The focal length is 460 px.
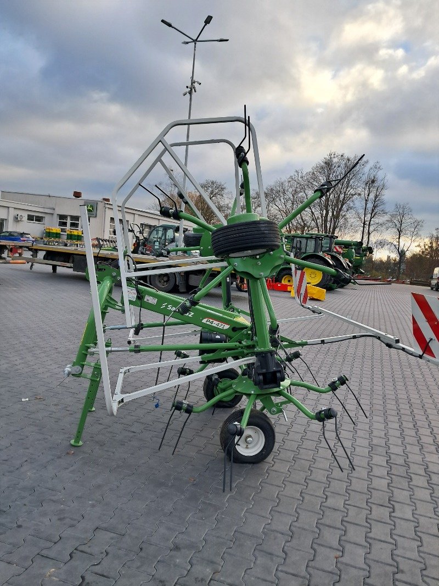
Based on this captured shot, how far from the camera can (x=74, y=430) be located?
4074 millimetres

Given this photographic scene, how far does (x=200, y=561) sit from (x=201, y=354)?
2.61 m

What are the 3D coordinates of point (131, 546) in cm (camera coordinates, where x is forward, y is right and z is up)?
(258, -49, -142)

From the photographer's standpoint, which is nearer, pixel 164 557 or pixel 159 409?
pixel 164 557

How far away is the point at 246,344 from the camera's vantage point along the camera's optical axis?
160 inches

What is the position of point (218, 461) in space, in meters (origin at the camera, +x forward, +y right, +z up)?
(3.69, -0.01, -1.35)

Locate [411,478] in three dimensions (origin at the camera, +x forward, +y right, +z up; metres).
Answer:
(3.63, 1.52, -1.46)

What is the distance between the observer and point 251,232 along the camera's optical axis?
10.9 ft

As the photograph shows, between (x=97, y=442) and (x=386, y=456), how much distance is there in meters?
2.49

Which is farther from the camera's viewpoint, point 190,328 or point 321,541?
point 190,328

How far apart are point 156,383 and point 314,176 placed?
3517 centimetres

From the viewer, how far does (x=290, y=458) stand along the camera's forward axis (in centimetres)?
384

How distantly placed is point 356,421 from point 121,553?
2.97m

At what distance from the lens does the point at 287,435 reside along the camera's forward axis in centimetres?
431

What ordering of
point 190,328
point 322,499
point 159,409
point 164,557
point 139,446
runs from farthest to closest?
point 190,328, point 159,409, point 139,446, point 322,499, point 164,557

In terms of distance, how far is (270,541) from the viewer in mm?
2721

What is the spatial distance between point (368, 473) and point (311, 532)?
3.37ft

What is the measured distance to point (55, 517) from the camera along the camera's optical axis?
2.79 metres

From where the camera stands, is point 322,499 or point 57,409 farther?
point 57,409

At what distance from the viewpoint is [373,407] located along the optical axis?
17.3 ft

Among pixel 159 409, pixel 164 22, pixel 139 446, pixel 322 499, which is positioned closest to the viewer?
pixel 322 499

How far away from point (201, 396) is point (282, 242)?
2.38 metres

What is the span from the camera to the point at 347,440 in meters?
4.27
